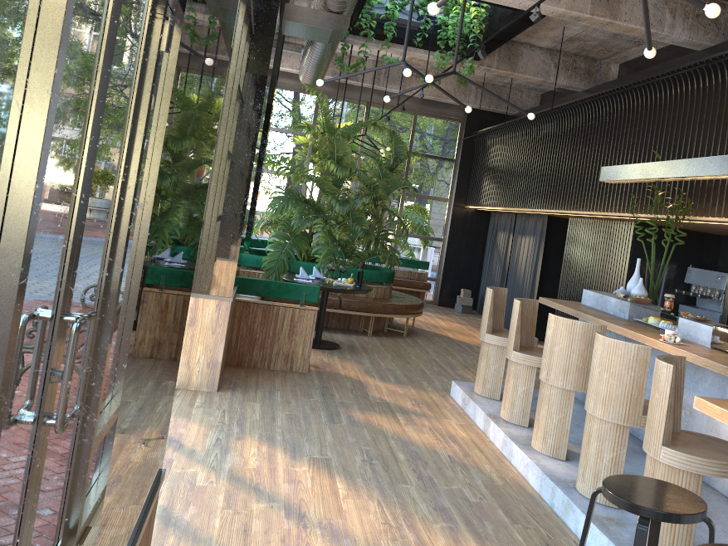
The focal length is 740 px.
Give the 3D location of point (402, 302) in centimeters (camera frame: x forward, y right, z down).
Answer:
(1034, 54, 41)

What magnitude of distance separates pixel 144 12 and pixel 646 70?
8.75 meters

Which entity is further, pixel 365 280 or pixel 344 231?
pixel 344 231

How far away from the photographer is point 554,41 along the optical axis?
1001 centimetres

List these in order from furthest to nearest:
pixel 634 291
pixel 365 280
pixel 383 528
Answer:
1. pixel 365 280
2. pixel 634 291
3. pixel 383 528

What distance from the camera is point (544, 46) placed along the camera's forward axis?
1033 cm

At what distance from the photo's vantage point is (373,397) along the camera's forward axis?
682 cm

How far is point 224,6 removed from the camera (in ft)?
6.18

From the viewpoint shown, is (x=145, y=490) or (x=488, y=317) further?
(x=488, y=317)

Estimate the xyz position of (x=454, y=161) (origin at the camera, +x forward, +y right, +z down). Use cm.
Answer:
(1466, 181, -224)

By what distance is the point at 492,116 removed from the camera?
14488 mm

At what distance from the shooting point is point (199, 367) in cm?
629

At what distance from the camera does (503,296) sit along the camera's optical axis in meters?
7.03

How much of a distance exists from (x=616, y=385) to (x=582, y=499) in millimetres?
716

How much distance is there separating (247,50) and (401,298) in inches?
215

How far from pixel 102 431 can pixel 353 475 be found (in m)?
3.61

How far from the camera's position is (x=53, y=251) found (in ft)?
4.23

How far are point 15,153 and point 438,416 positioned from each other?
5476 mm

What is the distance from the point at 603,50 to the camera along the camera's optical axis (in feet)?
32.7

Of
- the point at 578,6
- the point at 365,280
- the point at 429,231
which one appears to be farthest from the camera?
the point at 429,231

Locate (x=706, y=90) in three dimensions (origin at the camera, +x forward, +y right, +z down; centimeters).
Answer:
(653, 322, -172)

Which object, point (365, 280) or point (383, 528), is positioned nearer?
point (383, 528)

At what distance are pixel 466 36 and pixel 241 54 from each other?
182 inches
